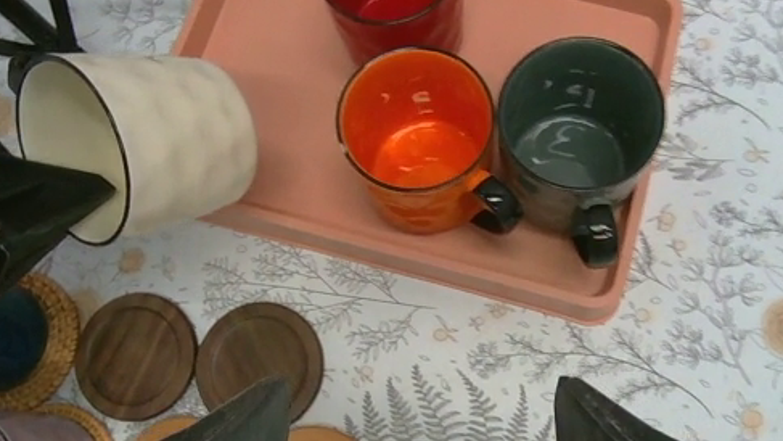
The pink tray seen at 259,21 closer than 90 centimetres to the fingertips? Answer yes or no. yes
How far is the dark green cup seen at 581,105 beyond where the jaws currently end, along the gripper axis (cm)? ~26.5 centimetres
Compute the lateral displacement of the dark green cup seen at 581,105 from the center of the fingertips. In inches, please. right: 3.8 inches
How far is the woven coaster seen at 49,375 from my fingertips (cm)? ~40.1 centimetres
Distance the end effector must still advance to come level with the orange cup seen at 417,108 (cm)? ~27.8 centimetres
